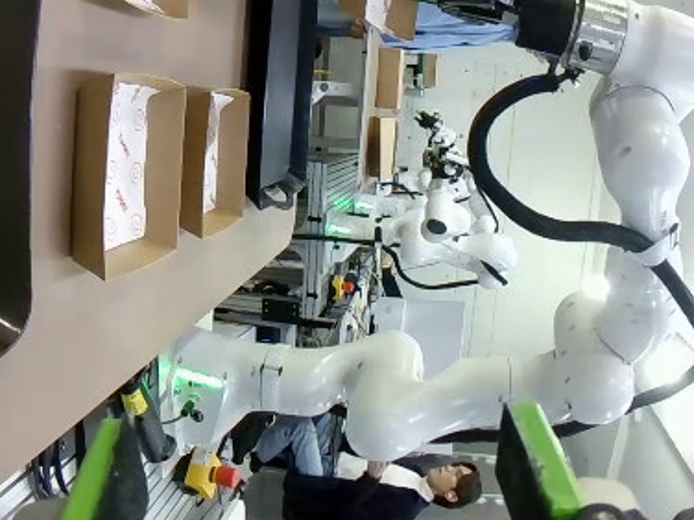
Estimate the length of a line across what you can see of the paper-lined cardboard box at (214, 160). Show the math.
True size ~ 14.8 cm
Endpoints: (210, 235), (219, 90)
Size in the image = sqrt((219 - 210)**2 + (235 - 90)**2) = 145 px
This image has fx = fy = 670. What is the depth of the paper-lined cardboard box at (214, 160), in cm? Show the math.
Depth = focal length * true size / size in the image = 670 * 14.8 / 145 = 68.4 cm
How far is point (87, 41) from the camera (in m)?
0.437
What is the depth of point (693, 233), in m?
3.409
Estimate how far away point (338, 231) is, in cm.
275.5
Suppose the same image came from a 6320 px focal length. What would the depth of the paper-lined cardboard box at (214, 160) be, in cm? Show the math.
Depth = focal length * true size / size in the image = 6320 * 14.8 / 145 = 645.1 cm
